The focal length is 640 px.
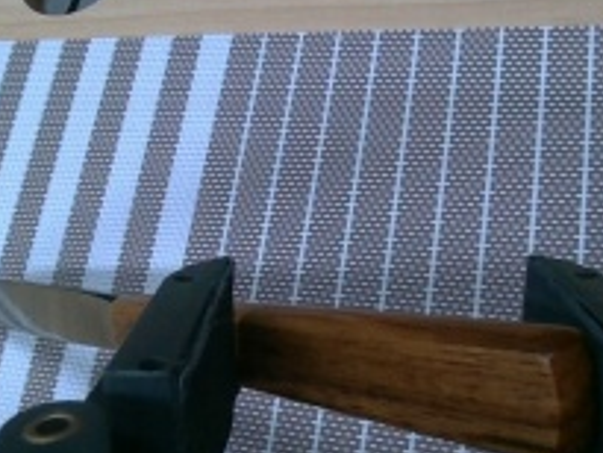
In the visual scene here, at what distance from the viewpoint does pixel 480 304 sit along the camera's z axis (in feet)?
0.552

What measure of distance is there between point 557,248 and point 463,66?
0.063 m

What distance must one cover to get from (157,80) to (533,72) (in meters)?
0.123

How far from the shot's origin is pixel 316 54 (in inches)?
8.26

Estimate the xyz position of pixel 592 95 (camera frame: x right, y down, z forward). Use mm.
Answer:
(82, -37, 179)

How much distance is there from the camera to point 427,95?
194mm

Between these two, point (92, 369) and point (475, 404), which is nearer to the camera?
point (475, 404)

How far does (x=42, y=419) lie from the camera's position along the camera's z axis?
0.228 ft

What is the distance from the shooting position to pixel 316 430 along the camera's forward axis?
16.9cm

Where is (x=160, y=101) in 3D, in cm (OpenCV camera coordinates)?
(-4.7, -4.2, 22.1)

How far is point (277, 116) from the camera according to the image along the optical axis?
0.676ft

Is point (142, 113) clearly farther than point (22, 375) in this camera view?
Yes

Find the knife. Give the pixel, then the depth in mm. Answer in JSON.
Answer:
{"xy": [339, 351], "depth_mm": 91}

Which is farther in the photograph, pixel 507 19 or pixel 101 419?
pixel 507 19

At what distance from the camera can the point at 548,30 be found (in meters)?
0.190

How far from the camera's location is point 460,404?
0.263ft

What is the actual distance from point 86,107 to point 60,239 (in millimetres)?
49
